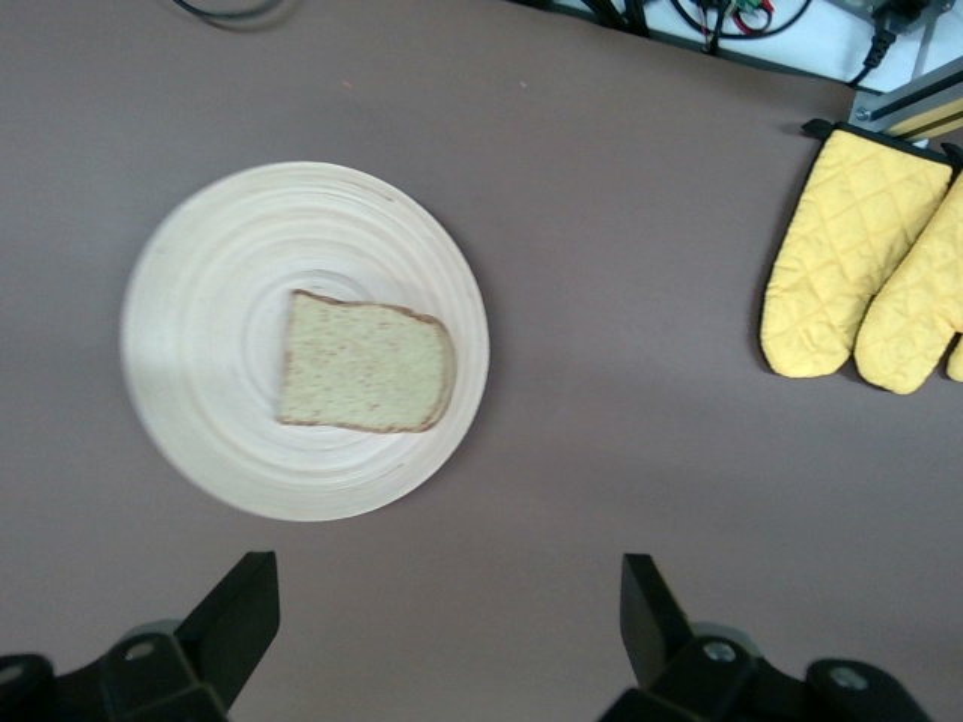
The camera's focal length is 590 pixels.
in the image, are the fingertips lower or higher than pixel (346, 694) higher
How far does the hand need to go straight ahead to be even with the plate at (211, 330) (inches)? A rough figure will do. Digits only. 14
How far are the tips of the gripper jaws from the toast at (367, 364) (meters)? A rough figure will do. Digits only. 0.35
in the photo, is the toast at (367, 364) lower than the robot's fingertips no
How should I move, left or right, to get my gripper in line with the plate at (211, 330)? left
